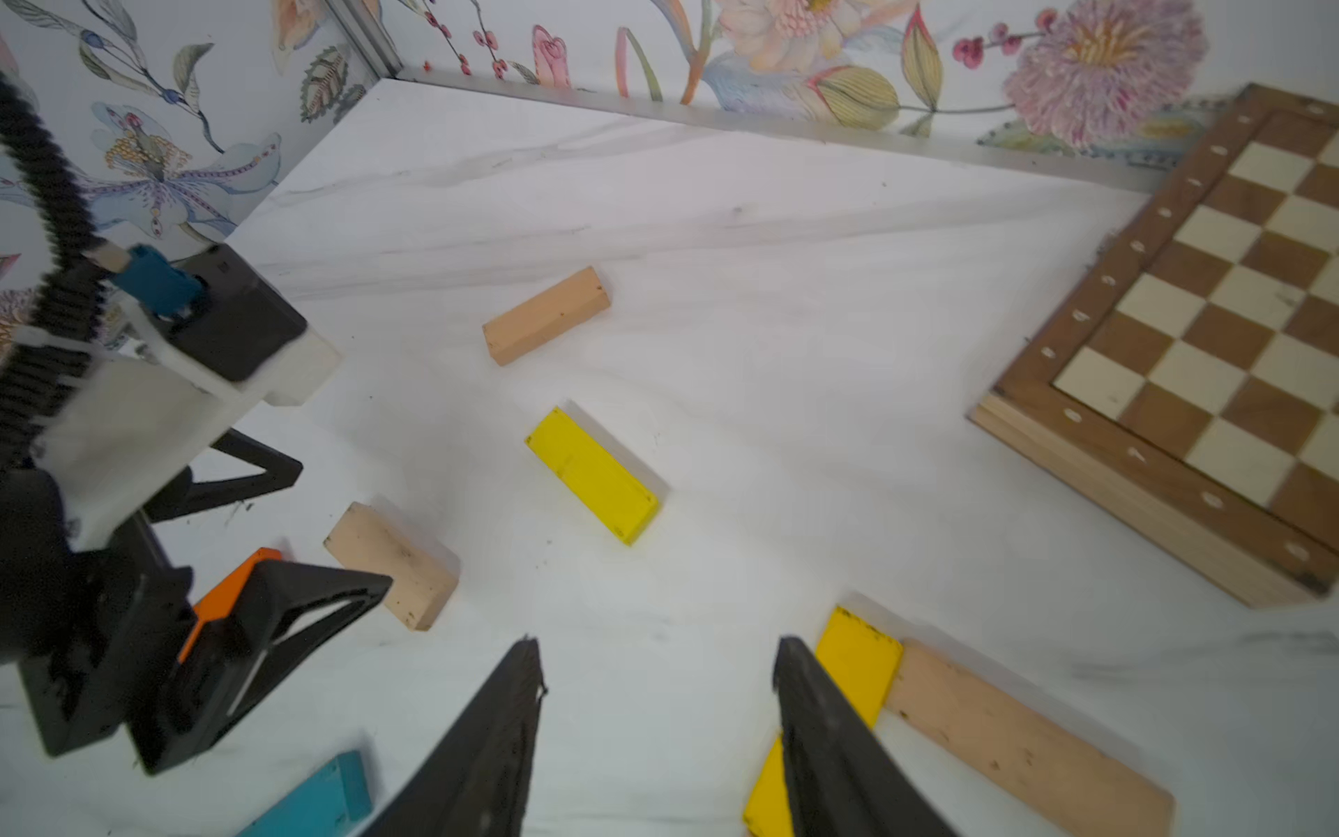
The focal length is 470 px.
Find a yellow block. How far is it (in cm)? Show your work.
Position in the image: (602, 483)
Edges: (540, 423), (645, 525)
Span in pixels = √((645 − 540)² + (525 − 423)²) = 146 px
Actual span ≈ 8.8 cm
Distance from the camera = focal length × actual span ÷ span in pixels = 470 × 8.8 ÷ 146 = 28.3 cm
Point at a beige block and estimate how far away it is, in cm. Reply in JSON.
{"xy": [365, 542], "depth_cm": 27.7}
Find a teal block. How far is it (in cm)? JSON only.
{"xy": [328, 803], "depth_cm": 22.1}
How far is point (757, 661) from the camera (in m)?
0.223
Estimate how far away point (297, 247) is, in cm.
44.4
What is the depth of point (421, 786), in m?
0.063
